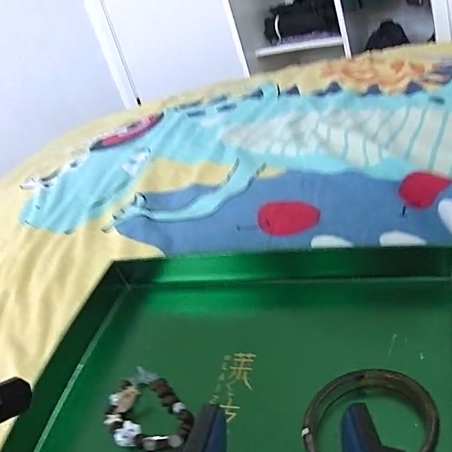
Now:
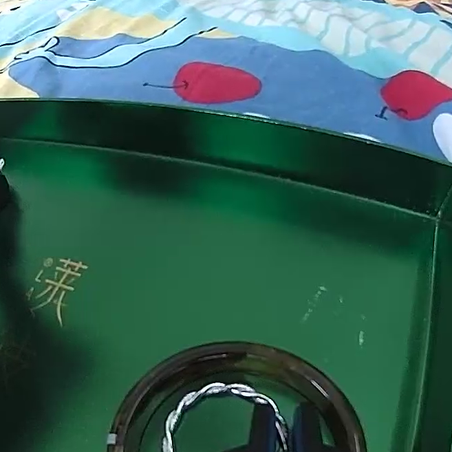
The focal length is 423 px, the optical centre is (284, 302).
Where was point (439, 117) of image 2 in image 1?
[441, 203]
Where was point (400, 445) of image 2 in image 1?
out of view
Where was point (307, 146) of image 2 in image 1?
[364, 255]
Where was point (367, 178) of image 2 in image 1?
[403, 264]
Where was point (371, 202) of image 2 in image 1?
[410, 277]
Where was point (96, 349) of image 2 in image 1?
[277, 398]
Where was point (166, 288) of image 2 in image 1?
[307, 357]
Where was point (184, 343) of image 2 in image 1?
[326, 383]
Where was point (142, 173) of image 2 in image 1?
[265, 293]
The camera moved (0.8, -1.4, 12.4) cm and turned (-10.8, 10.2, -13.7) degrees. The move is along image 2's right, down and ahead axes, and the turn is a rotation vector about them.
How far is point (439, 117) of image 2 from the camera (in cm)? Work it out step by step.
Same point in image 1: (441, 203)
Lens distortion: too large to triangulate
Estimated depth ≈ 21.6 cm
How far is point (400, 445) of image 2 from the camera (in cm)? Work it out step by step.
Same point in image 1: out of view, so can't triangulate
Estimated depth ≈ 12.9 cm
